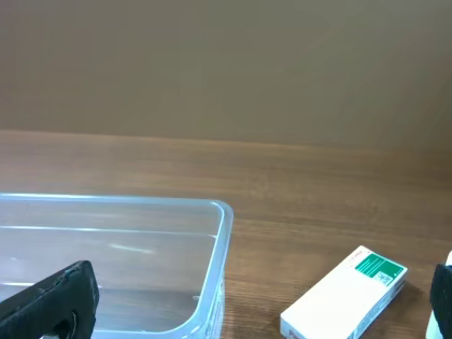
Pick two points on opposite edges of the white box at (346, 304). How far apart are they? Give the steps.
Real size ≈ 5.1 cm
Edge pixels: (324, 278), (366, 327)
Size in pixels = √((366 − 324)² + (327 − 278)²) = 65 px
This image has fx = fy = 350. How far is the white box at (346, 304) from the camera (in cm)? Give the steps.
Distance = focal length × real size / size in pixels = 350 × 5.1 / 65 = 27.5 cm
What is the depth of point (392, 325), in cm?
29.7
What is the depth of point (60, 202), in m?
0.296
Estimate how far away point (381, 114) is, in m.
0.601
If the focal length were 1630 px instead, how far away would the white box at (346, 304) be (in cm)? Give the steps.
Distance = focal length × real size / size in pixels = 1630 × 5.1 / 65 = 127.9 cm
